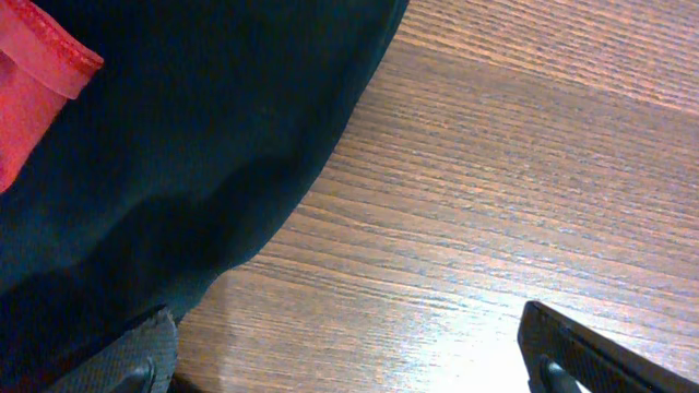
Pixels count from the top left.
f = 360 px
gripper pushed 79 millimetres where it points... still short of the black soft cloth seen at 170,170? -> No
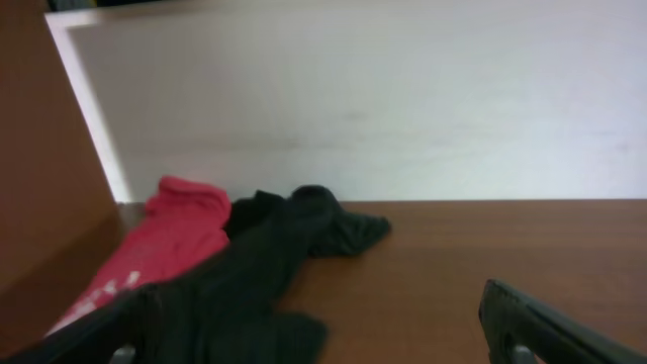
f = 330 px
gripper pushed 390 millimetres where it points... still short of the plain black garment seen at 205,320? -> No
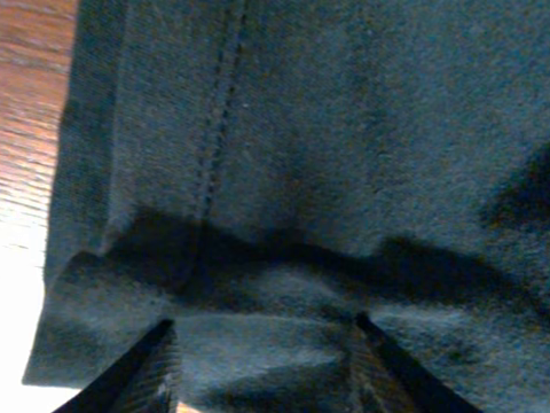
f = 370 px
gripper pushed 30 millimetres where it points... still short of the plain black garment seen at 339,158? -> No
